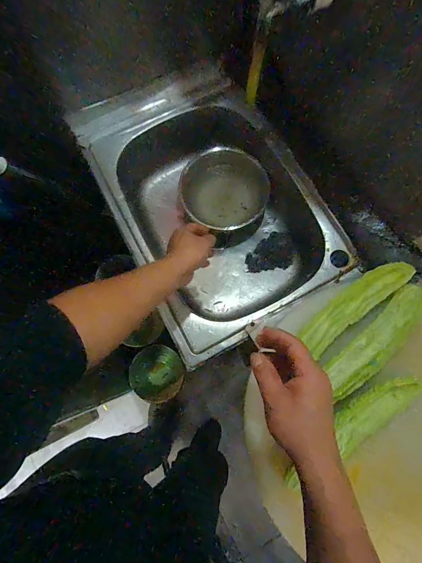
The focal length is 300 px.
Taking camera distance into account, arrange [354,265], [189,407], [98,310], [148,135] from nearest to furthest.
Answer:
1. [98,310]
2. [189,407]
3. [354,265]
4. [148,135]

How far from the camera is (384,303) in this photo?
1.611 feet

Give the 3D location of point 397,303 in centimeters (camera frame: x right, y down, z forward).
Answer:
(30.5, 3.6, 49.4)

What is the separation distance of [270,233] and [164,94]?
0.458 meters

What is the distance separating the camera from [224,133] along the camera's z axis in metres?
0.886

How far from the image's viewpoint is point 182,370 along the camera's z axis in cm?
59.8

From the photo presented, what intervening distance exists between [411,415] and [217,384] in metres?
0.399

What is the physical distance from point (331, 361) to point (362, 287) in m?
0.142

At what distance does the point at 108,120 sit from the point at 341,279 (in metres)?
0.664

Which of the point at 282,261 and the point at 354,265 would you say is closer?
the point at 354,265

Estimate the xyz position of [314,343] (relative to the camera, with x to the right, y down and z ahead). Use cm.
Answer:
(16.6, 10.0, 48.7)

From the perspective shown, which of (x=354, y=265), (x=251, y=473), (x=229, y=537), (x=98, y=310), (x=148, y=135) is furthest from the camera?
(x=148, y=135)

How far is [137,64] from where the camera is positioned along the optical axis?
717 mm

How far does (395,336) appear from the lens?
18.08 inches

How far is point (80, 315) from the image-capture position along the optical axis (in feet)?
1.210

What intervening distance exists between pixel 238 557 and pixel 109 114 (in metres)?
0.910

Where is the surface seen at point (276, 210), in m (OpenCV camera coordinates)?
(0.186, -0.202, 0.856)

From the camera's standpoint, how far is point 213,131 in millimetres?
878

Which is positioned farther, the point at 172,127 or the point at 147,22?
the point at 172,127

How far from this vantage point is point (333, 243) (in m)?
0.669

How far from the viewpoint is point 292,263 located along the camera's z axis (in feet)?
2.721

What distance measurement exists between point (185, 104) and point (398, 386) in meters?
0.807

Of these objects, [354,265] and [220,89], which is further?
[220,89]
